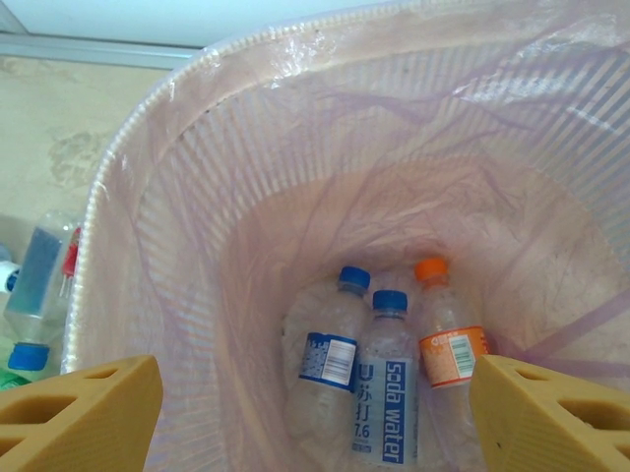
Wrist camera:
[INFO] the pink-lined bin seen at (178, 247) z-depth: 0.169m
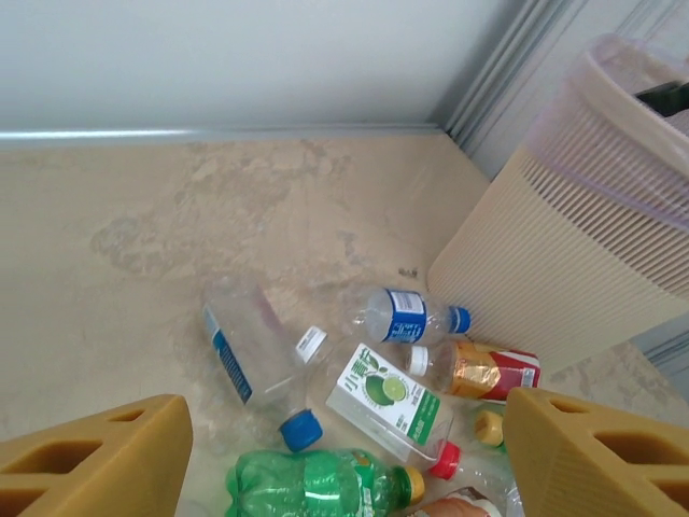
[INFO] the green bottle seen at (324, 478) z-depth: 0.295m
